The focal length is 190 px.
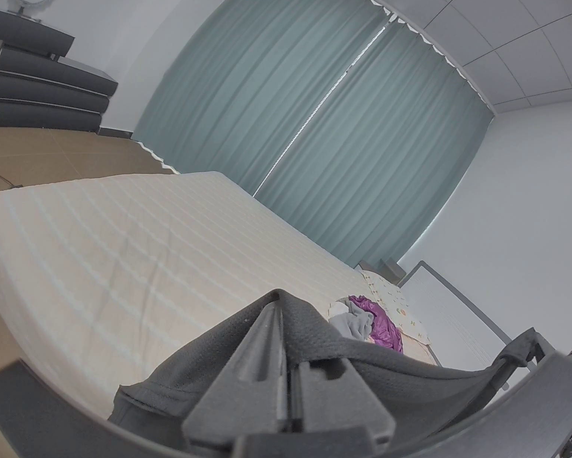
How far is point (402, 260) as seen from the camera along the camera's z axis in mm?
1901

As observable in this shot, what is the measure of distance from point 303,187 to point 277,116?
0.71 m

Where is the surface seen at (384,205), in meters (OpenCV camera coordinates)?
(0.993, -0.222, 1.792)

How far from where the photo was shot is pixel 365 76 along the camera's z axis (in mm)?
1408

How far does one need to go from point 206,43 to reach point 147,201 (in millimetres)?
2003

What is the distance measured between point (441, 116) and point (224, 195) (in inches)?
88.03

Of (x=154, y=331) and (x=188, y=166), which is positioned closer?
(x=154, y=331)

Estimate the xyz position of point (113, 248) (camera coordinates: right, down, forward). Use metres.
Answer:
(-0.419, 0.059, 0.376)

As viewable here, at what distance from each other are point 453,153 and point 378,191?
1.01m

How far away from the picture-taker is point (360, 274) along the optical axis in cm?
166.9

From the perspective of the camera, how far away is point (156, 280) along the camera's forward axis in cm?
41.2

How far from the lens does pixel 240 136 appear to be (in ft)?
5.52

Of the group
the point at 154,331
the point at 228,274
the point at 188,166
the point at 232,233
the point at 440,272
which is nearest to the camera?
the point at 154,331

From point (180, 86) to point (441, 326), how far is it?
10.323ft

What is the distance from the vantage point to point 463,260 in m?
1.21

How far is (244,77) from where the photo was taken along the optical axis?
4.904ft

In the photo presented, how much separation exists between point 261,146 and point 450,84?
7.172 feet

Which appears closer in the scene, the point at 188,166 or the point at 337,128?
the point at 337,128

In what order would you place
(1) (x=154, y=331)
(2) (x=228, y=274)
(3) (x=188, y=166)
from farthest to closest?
(3) (x=188, y=166)
(2) (x=228, y=274)
(1) (x=154, y=331)

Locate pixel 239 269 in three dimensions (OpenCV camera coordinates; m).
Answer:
(-0.166, 0.146, 0.676)

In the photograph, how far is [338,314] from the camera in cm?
78.9

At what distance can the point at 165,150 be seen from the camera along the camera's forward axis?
176.9cm

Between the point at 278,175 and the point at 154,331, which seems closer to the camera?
the point at 154,331
